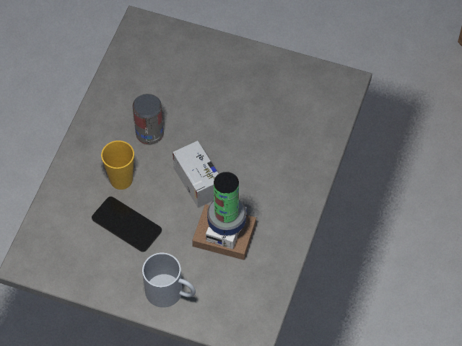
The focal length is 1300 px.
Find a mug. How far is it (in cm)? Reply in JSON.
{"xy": [164, 280], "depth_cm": 286.7}
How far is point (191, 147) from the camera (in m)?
2.963
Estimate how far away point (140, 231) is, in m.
2.925
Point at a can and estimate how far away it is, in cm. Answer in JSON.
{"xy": [148, 119], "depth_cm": 295.6}
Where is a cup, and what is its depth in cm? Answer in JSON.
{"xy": [118, 163], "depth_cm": 299.1}
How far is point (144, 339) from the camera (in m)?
3.467
